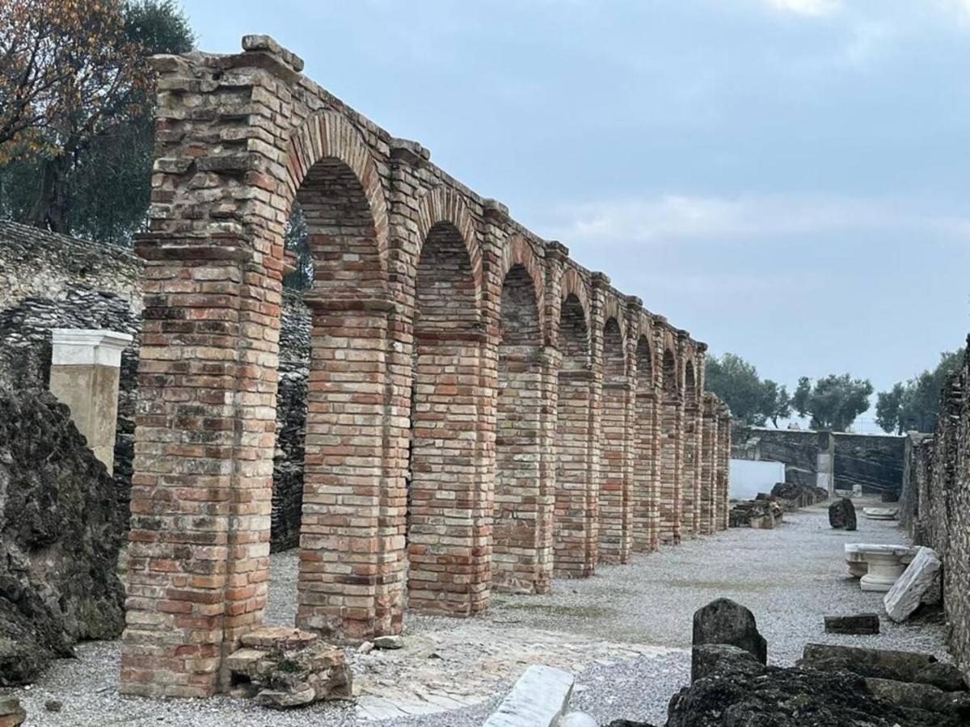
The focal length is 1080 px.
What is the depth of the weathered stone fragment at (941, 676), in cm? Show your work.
Endpoints: (915, 673), (969, 690)
Actual span: about 39.3 cm
Span in the image = sqrt((969 - 915)^2 + (690 - 673)^2) = 57 px
Distance from the camera = focal length * actual span / span in the image = 1080 * 39.3 / 57 = 744.6 cm
